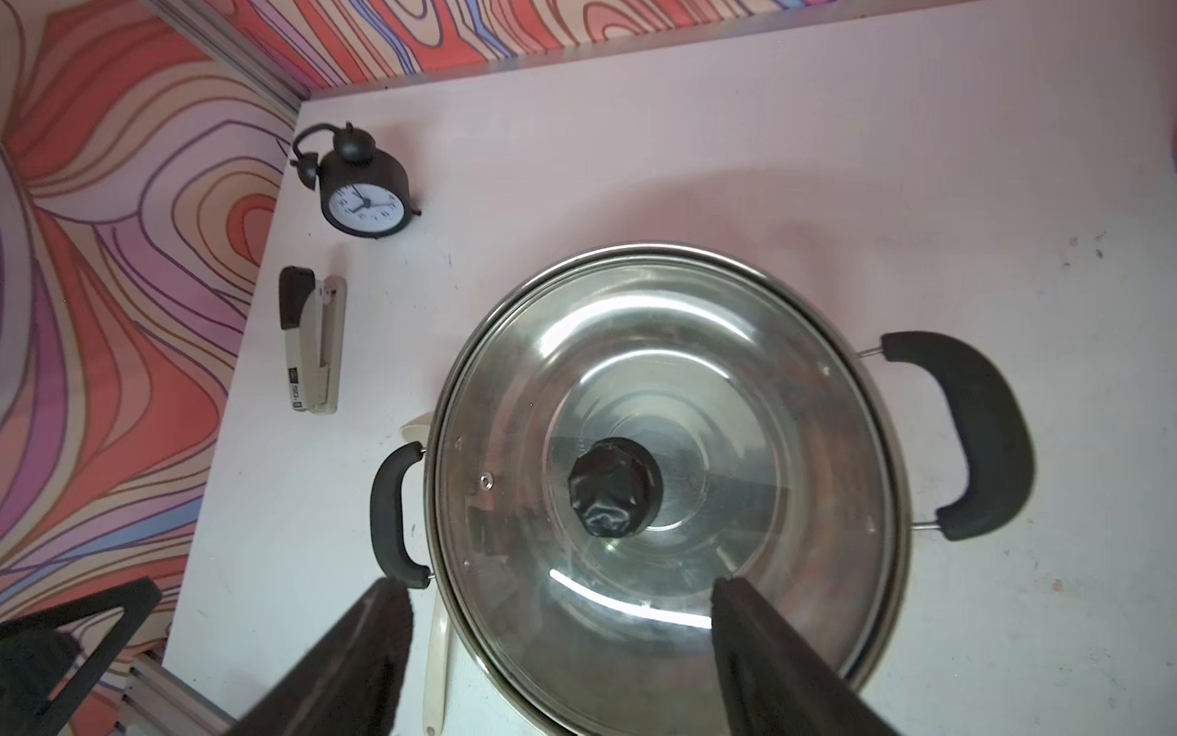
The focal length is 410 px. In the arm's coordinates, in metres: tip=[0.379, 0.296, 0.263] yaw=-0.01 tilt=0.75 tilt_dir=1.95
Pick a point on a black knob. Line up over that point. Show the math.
Black knob: pixel (615, 479)
Spot straight below the gripper: (683, 508)
Error right in the image ~ -0.013 m
Error up in the image ~ 0.024 m
Image right, in the arm's axes = (cos(yaw), sin(yaw)) = (cos(-0.01), sin(-0.01)) = (1.000, -0.010)
Image up, in the arm's axes = (-sin(yaw), cos(yaw)) = (0.010, 1.000)
Move = error right * image right + error up * image up = -0.013 * (1.000, -0.010) + 0.024 * (0.010, 1.000) = (-0.013, 0.024) m
New position = tip + move = (0.379, 0.296) + (-0.013, 0.024) = (0.366, 0.320) m
Length of the move = sqrt((-0.013)**2 + 0.024**2) = 0.027 m
Lined up to begin with (within 0.02 m)? 0.027 >= 0.02, so no
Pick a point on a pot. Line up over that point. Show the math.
Pot: pixel (647, 415)
Spot straight below the gripper: (683, 508)
Error right in the image ~ -0.026 m
Error up in the image ~ 0.069 m
Image right, in the arm's axes = (cos(yaw), sin(yaw)) = (cos(-0.01), sin(-0.01)) = (1.000, -0.010)
Image up, in the arm's axes = (-sin(yaw), cos(yaw)) = (0.010, 1.000)
Move = error right * image right + error up * image up = -0.026 * (1.000, -0.010) + 0.069 * (0.010, 1.000) = (-0.025, 0.069) m
New position = tip + move = (0.379, 0.296) + (-0.025, 0.069) = (0.354, 0.365) m
Length of the move = sqrt((-0.025)**2 + 0.069**2) = 0.073 m
Lined up to begin with (within 0.02 m)? 0.073 >= 0.02, so no
